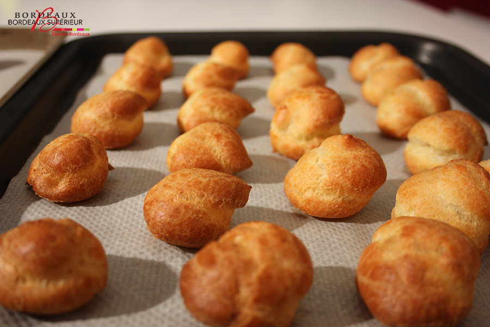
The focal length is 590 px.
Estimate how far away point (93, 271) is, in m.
0.227
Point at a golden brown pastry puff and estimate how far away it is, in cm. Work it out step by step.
Position in the image: (193, 206)
Edge pixels: (146, 221), (251, 187)
Apparent size = sqrt((251 - 146)**2 + (221 - 187)**2) = 110 px
True size ~ 4.6 cm
Depth = focal length * true size / apparent size = 590 * 4.6 / 110 = 24.7 cm
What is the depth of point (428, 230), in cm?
23.0
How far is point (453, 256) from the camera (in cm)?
22.4
